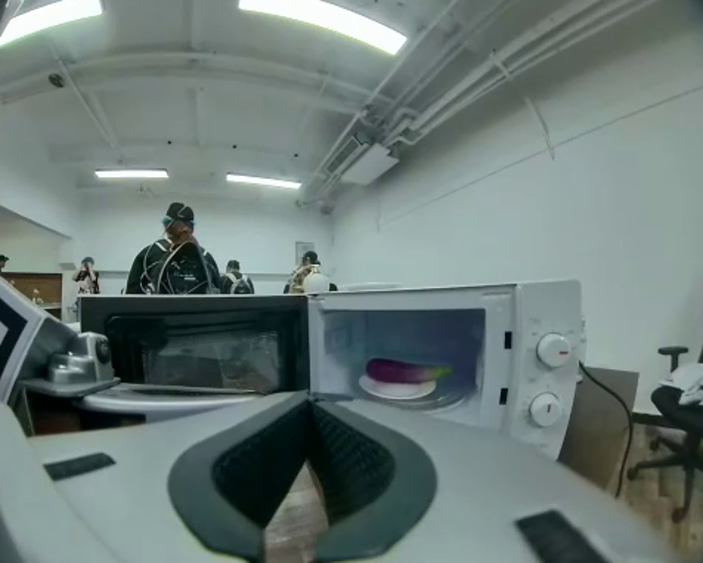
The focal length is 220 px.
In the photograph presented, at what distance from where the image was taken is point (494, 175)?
198.8cm

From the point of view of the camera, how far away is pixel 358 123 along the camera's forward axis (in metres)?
2.582

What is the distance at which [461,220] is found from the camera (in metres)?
2.382

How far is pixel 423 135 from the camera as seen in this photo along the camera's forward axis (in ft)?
7.576

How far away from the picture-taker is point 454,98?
1.737 m

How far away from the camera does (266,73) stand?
184.6 cm

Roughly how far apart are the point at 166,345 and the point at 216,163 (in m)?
4.233

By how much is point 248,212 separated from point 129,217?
7.768 feet

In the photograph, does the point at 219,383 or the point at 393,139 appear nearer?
the point at 219,383

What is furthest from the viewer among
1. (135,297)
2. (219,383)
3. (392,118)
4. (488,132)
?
(392,118)

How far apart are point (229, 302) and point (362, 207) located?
4.065 meters

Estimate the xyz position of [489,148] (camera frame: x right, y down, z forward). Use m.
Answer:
(1.461, -1.328, 1.976)

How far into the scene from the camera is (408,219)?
310.7 cm

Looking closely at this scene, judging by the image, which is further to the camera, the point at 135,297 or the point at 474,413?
the point at 474,413

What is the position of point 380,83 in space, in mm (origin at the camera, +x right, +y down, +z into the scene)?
(362, -1922, 1782)

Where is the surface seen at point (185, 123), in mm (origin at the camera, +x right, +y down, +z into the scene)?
(-2266, -2306, 2212)

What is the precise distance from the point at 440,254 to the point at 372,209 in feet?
5.331

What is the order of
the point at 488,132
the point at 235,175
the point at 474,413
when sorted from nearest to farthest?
the point at 474,413 → the point at 488,132 → the point at 235,175

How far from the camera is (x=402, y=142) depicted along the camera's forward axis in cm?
266.8

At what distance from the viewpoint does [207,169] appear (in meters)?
3.226

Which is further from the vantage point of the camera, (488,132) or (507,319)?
(488,132)

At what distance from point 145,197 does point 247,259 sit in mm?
2393

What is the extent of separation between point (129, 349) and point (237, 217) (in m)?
4.443
